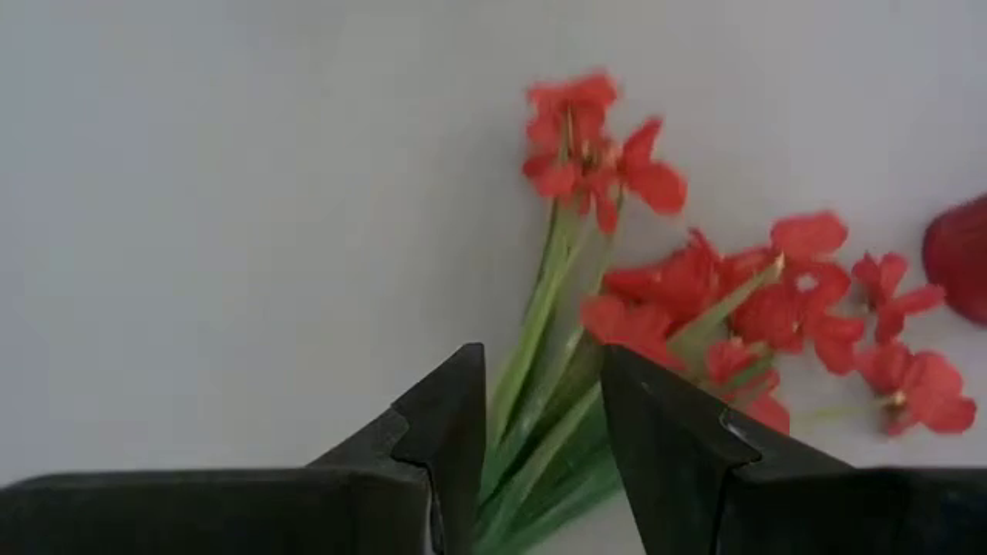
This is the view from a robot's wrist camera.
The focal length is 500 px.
Operator: Please report the left/right offset of the red vase from the gripper. Give it in cm.
Robot: Right by 16.9 cm.
Operator: Approach-axis distance from fingertips to the red vase, please. Give it in cm.
Robot: About 9.2 cm.
